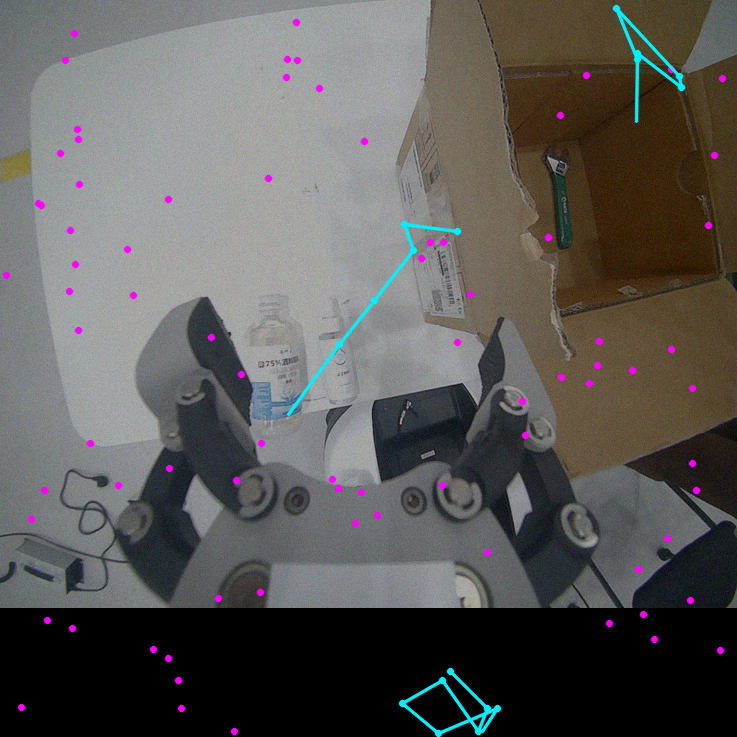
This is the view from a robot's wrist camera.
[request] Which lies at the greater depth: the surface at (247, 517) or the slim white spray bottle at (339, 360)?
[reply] the slim white spray bottle at (339, 360)
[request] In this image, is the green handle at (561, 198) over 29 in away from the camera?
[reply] nope
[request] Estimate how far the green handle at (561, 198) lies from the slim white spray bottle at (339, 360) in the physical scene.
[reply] 15.7 in
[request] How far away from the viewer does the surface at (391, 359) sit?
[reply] 15.9 in
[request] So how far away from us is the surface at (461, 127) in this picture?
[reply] 6.9 in
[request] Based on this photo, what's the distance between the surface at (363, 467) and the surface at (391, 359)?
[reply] 16.7 in
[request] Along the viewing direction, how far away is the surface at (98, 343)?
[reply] 14.8 in
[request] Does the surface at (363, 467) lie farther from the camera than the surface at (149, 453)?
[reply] nope
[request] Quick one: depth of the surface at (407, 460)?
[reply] 30.2 in
